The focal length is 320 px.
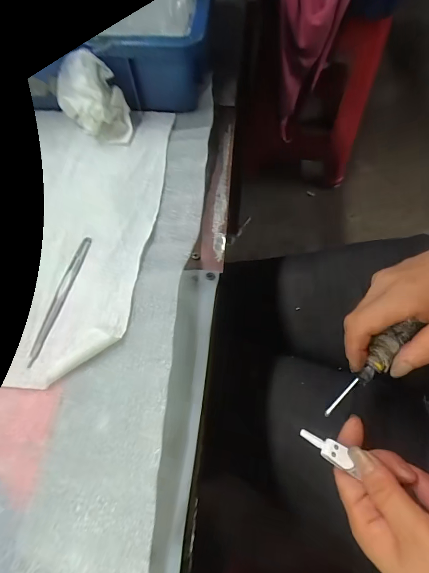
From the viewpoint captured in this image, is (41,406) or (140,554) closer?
(140,554)

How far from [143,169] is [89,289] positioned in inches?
5.10

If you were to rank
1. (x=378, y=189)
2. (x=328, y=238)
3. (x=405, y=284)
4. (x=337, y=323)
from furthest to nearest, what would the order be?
1. (x=378, y=189)
2. (x=328, y=238)
3. (x=337, y=323)
4. (x=405, y=284)

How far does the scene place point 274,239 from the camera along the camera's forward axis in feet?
4.052

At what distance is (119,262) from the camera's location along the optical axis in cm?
26.0

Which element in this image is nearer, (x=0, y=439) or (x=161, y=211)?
(x=0, y=439)

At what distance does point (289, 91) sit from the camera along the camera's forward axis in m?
0.954

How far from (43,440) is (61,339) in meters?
0.067

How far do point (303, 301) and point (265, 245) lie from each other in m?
0.905

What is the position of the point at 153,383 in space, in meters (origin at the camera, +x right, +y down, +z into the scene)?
(-0.038, 0.060, 0.196)

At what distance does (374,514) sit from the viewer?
8.55 inches

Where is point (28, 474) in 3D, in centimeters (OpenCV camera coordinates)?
(-11.5, 11.6, 19.6)

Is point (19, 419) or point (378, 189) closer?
point (19, 419)

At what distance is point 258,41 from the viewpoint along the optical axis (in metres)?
0.669

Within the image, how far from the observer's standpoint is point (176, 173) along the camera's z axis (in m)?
0.303

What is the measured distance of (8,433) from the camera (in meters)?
0.207

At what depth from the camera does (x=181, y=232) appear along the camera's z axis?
27.1 cm

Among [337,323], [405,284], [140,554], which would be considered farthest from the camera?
[337,323]

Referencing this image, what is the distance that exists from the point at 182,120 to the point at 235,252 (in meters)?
0.931

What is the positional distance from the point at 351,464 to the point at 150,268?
0.697 ft

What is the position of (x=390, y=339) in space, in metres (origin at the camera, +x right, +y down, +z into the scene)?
(0.141, 0.042, 0.255)

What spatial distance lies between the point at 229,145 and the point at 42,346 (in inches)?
10.00

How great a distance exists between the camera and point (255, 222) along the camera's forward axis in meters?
1.178
